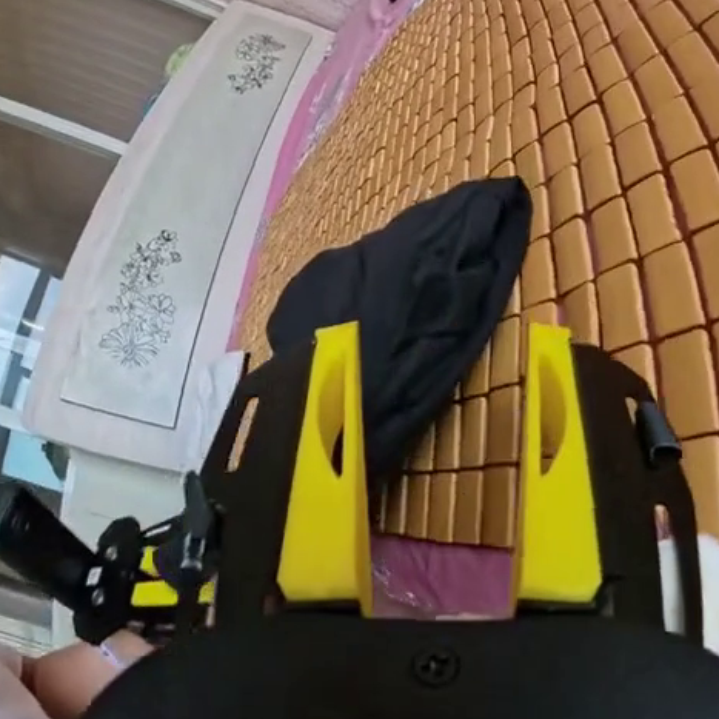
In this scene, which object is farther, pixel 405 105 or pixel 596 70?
pixel 405 105

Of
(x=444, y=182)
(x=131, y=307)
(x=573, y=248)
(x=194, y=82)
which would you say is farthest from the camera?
(x=194, y=82)

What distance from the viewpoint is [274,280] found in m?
1.004

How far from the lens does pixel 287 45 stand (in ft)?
5.638

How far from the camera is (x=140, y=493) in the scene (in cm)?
126.2

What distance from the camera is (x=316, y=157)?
105.7cm

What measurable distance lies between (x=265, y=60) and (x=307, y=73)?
0.658 feet

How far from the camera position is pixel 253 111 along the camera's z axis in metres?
1.579

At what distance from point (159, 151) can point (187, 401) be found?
0.906m

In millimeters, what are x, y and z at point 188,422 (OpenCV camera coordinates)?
(-516, 191, 1264)

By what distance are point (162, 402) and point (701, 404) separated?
1337 mm

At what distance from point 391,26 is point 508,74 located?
706mm

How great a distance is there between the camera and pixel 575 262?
213 mm

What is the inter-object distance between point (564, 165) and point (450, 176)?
0.501 ft

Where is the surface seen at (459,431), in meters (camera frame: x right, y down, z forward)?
(0.062, 0.046, 0.264)

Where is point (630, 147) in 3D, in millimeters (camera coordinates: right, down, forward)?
(147, -117, 189)

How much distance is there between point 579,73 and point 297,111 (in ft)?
5.451

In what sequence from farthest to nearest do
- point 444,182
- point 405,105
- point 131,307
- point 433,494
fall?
point 131,307 → point 405,105 → point 444,182 → point 433,494

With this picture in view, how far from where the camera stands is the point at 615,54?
0.683ft

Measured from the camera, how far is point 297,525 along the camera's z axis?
0.072m

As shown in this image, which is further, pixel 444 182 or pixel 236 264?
pixel 236 264

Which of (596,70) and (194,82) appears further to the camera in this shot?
(194,82)

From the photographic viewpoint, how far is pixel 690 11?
15.2 cm
